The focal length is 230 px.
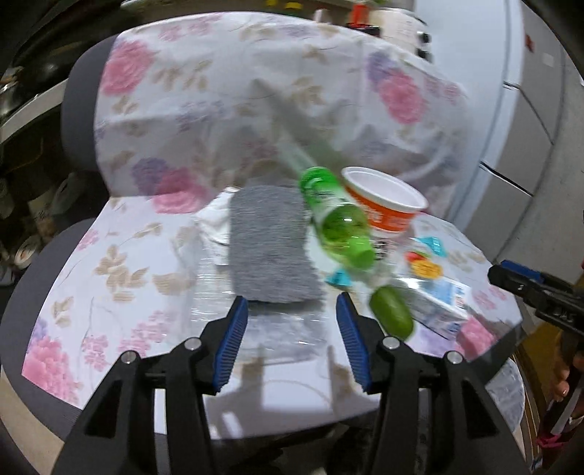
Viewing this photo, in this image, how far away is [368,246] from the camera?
0.742 feet

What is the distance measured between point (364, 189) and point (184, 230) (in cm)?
25.7

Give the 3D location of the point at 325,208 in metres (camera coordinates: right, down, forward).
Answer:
(0.042, -0.047, 0.274)

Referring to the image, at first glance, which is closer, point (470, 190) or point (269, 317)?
point (269, 317)

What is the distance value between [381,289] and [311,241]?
0.12 meters

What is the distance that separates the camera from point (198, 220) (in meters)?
0.25

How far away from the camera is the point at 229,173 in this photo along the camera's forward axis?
0.34 metres

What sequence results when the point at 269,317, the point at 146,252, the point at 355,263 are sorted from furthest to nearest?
the point at 146,252 > the point at 355,263 > the point at 269,317

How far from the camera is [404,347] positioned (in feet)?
0.23

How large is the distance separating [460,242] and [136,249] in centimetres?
56.7

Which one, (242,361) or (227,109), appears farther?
(227,109)

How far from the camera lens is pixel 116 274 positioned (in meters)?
0.21

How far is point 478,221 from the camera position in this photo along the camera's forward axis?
1.653 feet

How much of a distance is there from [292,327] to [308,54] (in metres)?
0.38

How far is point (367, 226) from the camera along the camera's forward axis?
265mm

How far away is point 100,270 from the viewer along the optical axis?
0.21 m

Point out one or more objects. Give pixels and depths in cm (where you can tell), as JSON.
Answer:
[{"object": "green plastic bottle", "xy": [337, 219], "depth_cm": 26.0}, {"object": "clear plastic wrapper", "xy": [285, 329]}, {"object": "floral cloth", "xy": [120, 263], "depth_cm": 23.0}]

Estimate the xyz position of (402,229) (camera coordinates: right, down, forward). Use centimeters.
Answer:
(17.0, -2.6, 31.6)
